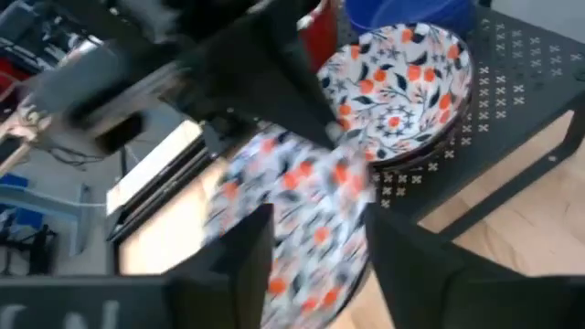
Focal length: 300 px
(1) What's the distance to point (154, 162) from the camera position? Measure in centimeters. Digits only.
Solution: 69.2
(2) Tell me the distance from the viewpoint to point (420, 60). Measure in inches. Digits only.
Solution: 9.3
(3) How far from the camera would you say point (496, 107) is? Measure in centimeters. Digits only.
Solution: 22.8
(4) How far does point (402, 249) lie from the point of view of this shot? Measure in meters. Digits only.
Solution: 0.076
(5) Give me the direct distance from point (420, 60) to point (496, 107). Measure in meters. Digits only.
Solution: 0.069
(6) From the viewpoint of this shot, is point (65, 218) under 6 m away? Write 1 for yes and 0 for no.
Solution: 1
